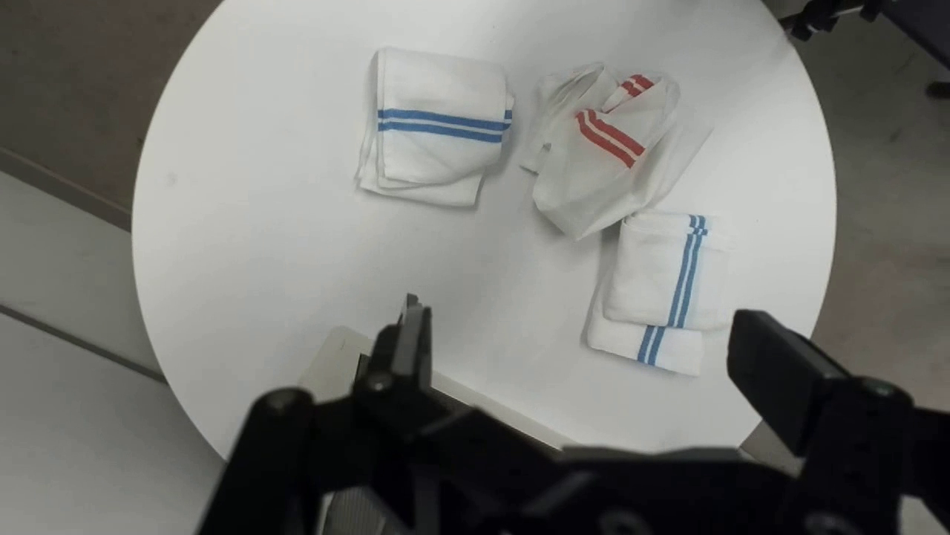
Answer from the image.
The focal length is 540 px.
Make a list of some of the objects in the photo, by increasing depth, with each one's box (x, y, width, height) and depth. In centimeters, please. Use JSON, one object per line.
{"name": "white red-striped towel", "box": [522, 64, 189, 175], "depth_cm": 57.4}
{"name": "white blue-striped towel", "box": [357, 48, 157, 158], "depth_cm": 59.7}
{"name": "white blue-striped towel", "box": [587, 211, 146, 164], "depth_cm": 69.5}

